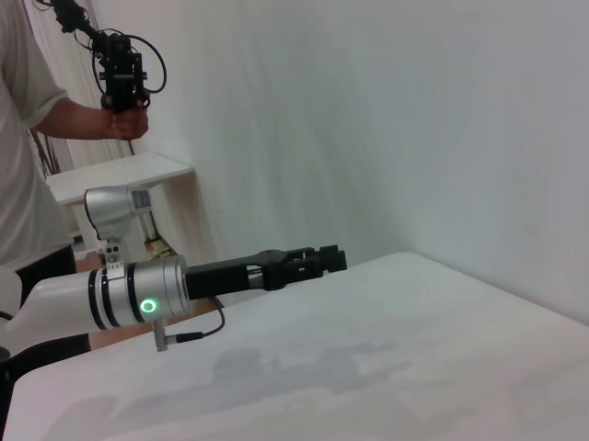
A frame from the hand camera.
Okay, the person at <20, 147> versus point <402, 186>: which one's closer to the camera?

Depth-wise, of the person at <20, 147> and point <402, 186>, the nearer is point <402, 186>.

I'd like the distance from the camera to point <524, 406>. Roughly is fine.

Point <524, 406> sits 50 cm from the camera.

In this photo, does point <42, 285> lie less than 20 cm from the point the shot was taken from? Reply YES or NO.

NO

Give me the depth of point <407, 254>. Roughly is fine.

The camera sees point <407, 254> at a depth of 89 cm.

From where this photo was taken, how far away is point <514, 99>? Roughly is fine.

From the viewpoint of this photo, point <514, 99> is 60 cm away.

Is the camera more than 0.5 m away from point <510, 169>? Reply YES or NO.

YES

